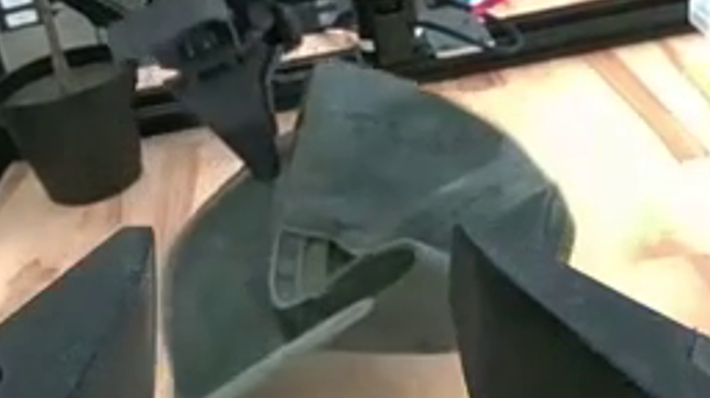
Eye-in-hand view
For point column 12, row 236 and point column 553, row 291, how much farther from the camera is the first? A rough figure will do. ~58 centimetres
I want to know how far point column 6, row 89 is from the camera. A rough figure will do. ~70 centimetres
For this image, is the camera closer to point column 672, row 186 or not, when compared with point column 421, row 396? No
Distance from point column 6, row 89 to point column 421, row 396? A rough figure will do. ~44 centimetres
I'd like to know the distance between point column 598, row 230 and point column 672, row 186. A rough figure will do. ~7 centimetres
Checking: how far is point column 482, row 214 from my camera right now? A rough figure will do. ~35 centimetres
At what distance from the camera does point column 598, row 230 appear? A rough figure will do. ~56 centimetres
